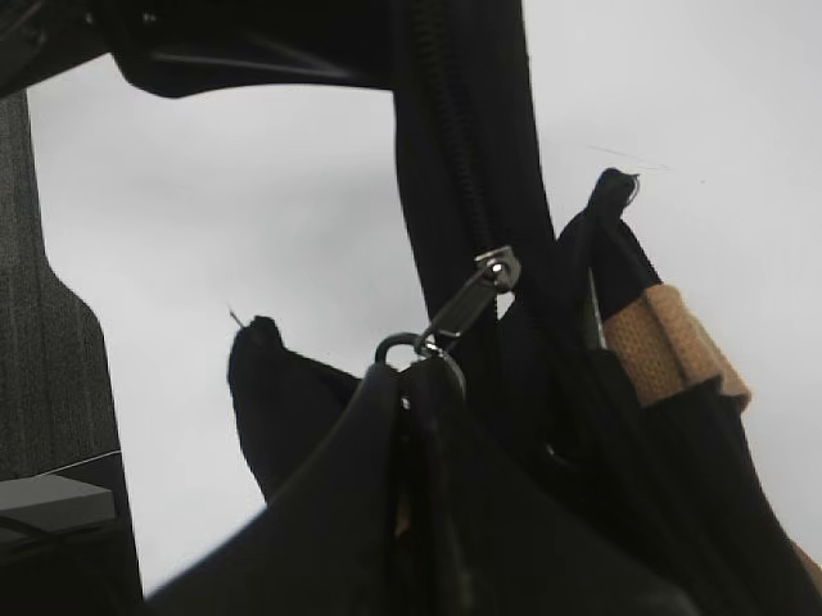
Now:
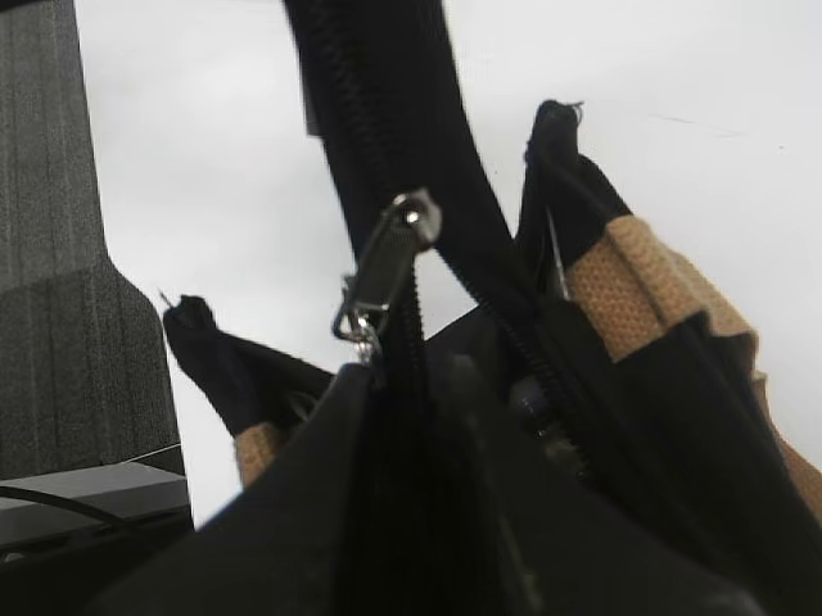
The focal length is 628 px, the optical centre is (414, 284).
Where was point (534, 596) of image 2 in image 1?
on the gripper
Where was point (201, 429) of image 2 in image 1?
[161, 443]
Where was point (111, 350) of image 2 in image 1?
[29, 356]
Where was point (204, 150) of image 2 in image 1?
[167, 160]
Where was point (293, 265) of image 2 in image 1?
[258, 279]
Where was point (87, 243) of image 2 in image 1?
[7, 242]
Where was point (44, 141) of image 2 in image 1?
out of view
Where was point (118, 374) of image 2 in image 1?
[36, 381]
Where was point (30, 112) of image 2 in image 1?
out of view
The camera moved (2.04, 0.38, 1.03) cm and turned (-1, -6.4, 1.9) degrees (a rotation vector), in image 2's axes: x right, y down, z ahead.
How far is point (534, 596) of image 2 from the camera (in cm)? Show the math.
Same point in image 1: it moves with the camera, so can't triangulate
Depth ≈ 5.6 cm
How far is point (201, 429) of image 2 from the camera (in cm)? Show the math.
Same point in image 1: (161, 443)
Lens distortion: small
Corrected for the turn = (161, 443) rotated by (1, 6.4, -1.9) degrees = (245, 433)
Parallax in x = 245 - 201 = 44 px
Pixels from centre = 245 - 414 = -169 px
Depth = (focal length × move right - pixels from centre × move ahead) / parallax = (628 × 2.04 - (-169) × 1.03) / 44 = (1281.12 - (-174.07)) / 44 = 1455.19 / 44 = 33.1 cm
